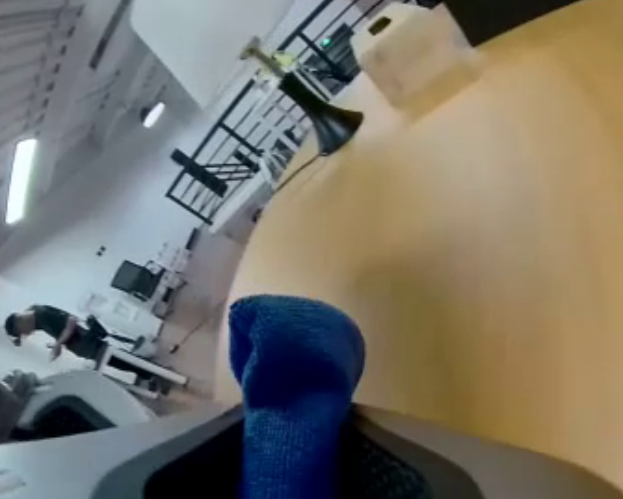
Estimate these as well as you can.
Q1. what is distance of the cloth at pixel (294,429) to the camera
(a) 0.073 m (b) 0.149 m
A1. a

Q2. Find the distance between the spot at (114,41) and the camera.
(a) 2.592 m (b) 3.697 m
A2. a

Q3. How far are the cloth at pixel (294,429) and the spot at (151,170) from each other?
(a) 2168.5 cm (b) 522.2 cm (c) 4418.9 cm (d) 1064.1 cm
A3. b

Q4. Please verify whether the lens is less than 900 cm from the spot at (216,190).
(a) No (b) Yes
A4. b

